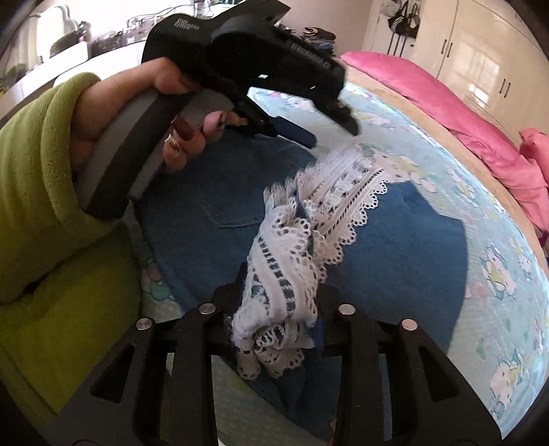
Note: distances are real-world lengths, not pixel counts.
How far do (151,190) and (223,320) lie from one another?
128mm

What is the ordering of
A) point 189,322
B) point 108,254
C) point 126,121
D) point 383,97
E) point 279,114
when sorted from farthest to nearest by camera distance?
point 383,97
point 279,114
point 108,254
point 126,121
point 189,322

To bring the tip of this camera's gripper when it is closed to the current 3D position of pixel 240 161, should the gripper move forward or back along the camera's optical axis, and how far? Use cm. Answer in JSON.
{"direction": "forward", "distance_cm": 5.2}

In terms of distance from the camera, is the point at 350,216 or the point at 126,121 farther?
the point at 350,216

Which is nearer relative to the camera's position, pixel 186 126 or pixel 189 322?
pixel 189 322

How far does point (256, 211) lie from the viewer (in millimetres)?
153

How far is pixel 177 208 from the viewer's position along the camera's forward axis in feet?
0.477

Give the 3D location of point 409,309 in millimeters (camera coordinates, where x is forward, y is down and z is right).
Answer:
(115, 62, 93)

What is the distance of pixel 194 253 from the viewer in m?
0.130

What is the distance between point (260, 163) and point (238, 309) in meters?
0.140

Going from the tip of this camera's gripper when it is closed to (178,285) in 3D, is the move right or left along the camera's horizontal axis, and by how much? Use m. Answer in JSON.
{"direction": "left", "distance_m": 0.062}

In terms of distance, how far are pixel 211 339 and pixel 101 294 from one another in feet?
0.312

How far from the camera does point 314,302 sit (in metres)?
0.078

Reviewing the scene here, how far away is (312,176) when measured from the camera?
6.66 inches

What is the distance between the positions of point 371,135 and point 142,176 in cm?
34.0

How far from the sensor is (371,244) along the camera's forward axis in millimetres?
142

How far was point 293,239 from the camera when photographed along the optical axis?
9.7cm

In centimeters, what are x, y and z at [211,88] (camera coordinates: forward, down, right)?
(11.0, -8.2, -4.0)

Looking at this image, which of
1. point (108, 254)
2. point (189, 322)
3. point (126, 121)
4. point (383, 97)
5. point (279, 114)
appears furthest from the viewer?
point (383, 97)

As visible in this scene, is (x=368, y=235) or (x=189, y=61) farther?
(x=368, y=235)

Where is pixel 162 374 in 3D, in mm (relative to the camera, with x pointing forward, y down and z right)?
(53, 57, -41)

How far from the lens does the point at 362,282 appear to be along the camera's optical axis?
0.125 meters

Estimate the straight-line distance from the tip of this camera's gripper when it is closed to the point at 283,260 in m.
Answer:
0.047

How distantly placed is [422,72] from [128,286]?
1.463 meters

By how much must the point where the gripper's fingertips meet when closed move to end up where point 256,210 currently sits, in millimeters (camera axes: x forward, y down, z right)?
(24, -43, -14)

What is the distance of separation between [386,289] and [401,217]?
0.069 metres

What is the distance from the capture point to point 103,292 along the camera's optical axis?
98 mm
